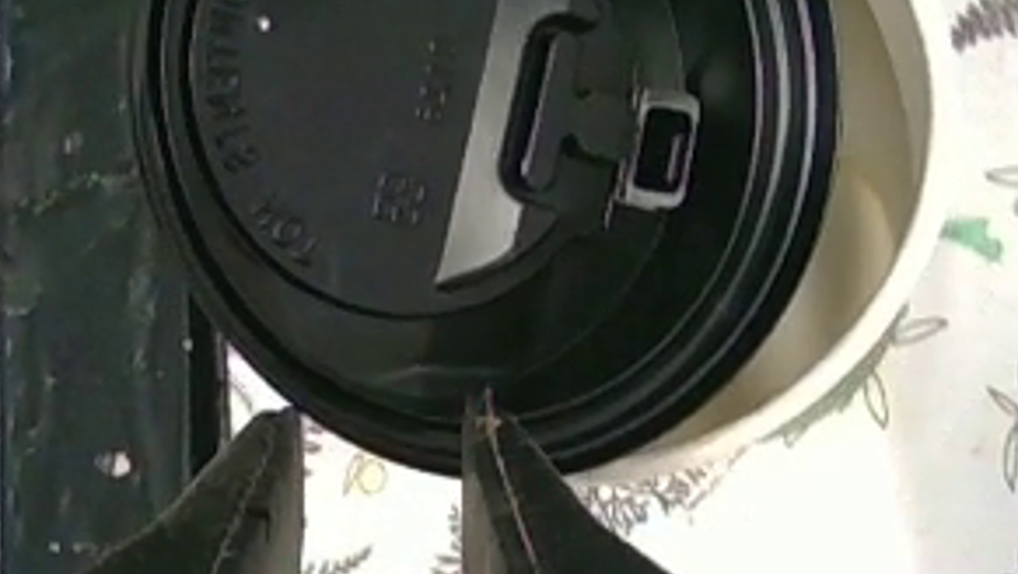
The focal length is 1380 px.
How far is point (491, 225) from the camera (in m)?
0.16
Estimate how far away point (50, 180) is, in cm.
37.6
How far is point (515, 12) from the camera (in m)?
0.16
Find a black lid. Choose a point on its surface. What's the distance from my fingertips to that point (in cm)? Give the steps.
Where the fingertips would meet: at (380, 441), depth ≈ 14.9 cm
Black lid: at (512, 159), depth ≈ 16.1 cm
Ahead = object depth − fingertip depth = 16.1 − 14.9 = 1.2 cm
Right of the fingertips ≈ 1.5 cm
Down from the fingertips ≈ -3.1 cm
Total distance = √(ahead² + right² + down²) = √(1.2² + 1.5² + (-3.1)²) = 3.6 cm
